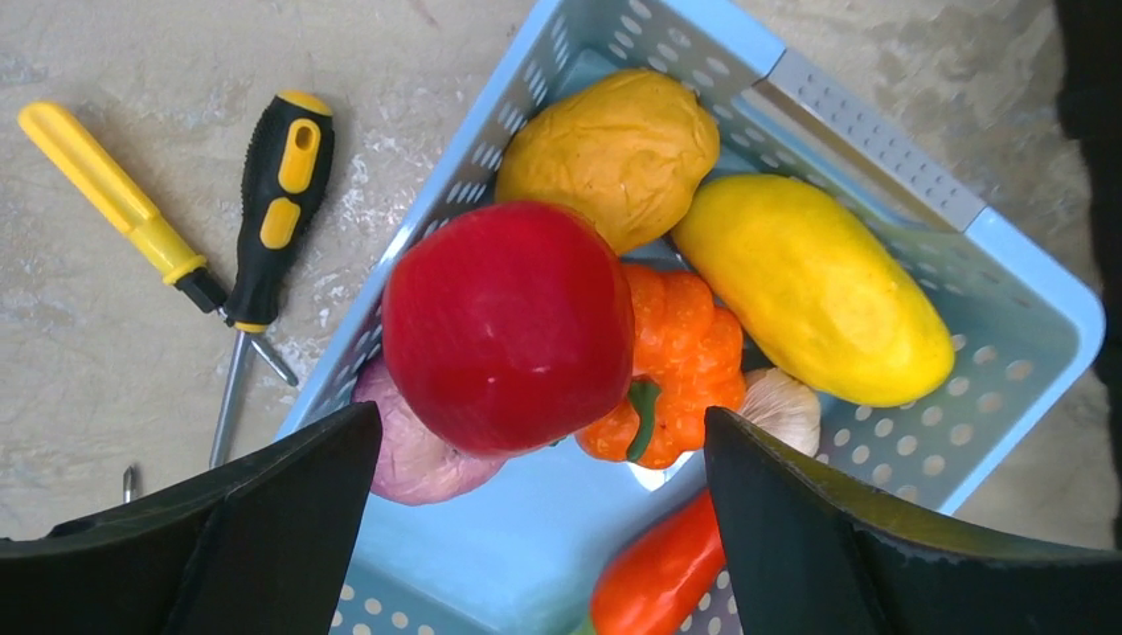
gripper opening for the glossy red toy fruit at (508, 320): 0.071 metres
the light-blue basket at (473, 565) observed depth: 0.294 metres
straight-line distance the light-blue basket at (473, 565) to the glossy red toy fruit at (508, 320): 0.199 metres
